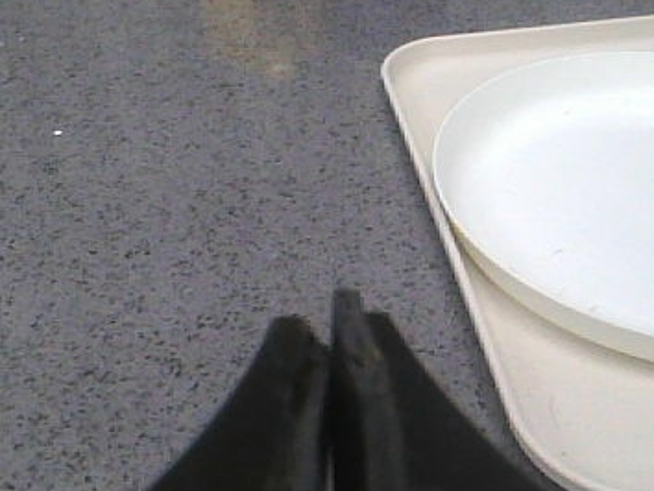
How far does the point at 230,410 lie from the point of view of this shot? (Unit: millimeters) It's 90 mm away.
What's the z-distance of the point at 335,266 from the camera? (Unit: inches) About 13.2 in.
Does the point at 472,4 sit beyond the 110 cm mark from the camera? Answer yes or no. no
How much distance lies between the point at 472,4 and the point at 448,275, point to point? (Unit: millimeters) Somewhere around 230 mm.
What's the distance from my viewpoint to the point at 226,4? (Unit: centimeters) Depth: 51.3 cm.
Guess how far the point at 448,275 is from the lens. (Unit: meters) 0.330 m.
